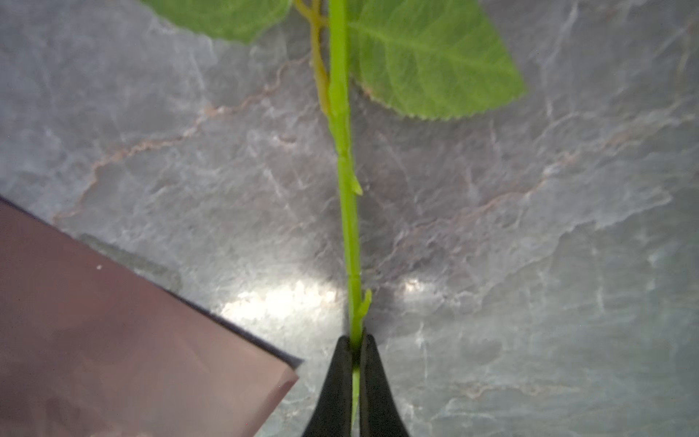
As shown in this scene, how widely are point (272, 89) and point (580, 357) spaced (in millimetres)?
141

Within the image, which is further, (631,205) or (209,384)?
(209,384)

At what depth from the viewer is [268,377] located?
11.1 cm

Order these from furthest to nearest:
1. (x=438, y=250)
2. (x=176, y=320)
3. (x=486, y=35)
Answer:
(x=176, y=320), (x=438, y=250), (x=486, y=35)

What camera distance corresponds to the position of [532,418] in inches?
4.20

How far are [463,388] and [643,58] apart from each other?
11.7cm

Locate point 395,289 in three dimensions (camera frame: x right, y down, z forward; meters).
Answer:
(0.016, 0.027, 0.089)

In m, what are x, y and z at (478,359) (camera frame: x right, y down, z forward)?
(0.050, 0.056, 0.098)

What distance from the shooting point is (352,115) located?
0.231 ft

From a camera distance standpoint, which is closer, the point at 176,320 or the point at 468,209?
the point at 468,209

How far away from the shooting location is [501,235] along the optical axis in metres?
0.079

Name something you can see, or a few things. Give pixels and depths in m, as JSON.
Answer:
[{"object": "white rose", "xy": [349, 211], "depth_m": 0.079}]

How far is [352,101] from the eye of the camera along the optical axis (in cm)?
6.9

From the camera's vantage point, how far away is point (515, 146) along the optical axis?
70 millimetres

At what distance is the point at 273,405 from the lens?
11.7cm

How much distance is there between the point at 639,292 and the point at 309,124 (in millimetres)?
120

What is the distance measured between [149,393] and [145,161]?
0.373 ft

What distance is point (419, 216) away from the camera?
79 millimetres
